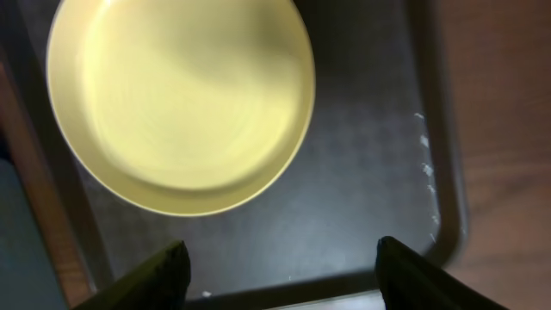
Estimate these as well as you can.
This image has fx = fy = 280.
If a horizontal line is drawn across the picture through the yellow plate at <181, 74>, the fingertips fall below it.
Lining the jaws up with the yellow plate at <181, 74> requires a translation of 7.1 cm to the left and 3.5 cm up.
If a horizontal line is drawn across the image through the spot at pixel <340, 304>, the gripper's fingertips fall above it.
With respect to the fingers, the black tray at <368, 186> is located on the right.
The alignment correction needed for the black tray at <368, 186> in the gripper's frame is 7.0 cm to the right and 4.2 cm down.
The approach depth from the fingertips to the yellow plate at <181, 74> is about 14.2 cm.
